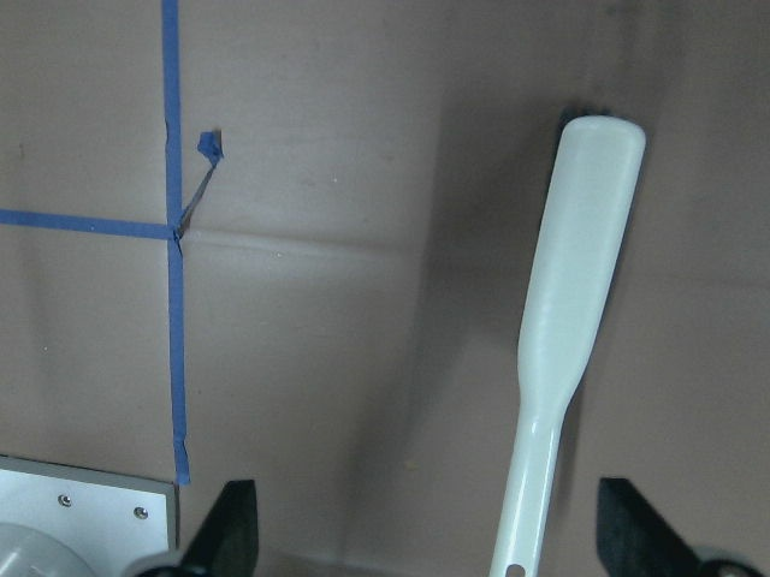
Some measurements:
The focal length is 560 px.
**Question:** Along the gripper's forward direction, how far do the fingertips have left to the white-handled brush at [599, 153]? No need to be exact.
**Answer:** Approx. 11 cm.

**Question:** In which direction and by how much should the end effector translate sideways to align with the white-handled brush at [599, 153]? No need to be exact.
**Answer:** Right 8 cm.

**Question:** How far is the white-handled brush at [599, 153] from the tool's pointing line, up or down, in the wrist camera image? No need to be exact.
**Answer:** Up 11 cm.

